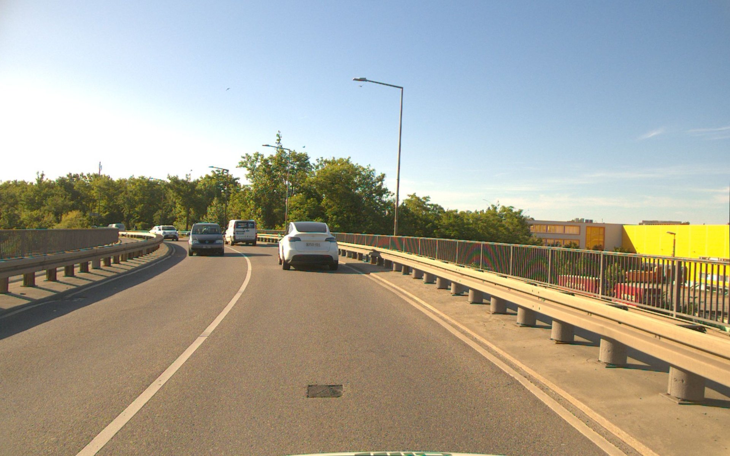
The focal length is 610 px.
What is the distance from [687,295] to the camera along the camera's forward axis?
31.8 feet

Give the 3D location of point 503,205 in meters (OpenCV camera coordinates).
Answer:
(15.30, -2.13, 70.98)

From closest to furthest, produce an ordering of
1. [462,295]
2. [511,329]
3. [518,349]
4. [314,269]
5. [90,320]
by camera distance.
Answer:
[518,349]
[511,329]
[90,320]
[462,295]
[314,269]

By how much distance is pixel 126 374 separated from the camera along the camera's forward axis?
6284 millimetres

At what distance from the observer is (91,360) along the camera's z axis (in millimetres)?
7044

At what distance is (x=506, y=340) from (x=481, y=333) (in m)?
0.65

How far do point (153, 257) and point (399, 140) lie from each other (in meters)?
13.4

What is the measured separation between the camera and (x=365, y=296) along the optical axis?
13.5 metres

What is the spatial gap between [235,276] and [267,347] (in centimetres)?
1083

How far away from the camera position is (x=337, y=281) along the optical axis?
16716 mm

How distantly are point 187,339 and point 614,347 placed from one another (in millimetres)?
5284

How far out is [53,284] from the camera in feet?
46.4

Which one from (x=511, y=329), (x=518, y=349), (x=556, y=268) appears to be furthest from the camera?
(x=556, y=268)

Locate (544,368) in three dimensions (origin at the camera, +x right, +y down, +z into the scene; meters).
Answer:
(1.82, 1.44, 6.43)

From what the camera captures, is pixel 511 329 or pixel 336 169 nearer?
pixel 511 329

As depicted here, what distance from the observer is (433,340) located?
27.1 ft

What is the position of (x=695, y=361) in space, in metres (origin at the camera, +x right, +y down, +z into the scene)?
(2.44, 0.98, 4.60)

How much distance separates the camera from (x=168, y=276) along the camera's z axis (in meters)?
18.5

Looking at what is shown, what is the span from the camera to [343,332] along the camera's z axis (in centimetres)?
890

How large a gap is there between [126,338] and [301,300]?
14.8 ft

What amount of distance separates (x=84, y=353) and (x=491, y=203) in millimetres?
65064

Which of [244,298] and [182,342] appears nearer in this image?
[182,342]

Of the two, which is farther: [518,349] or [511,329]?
[511,329]
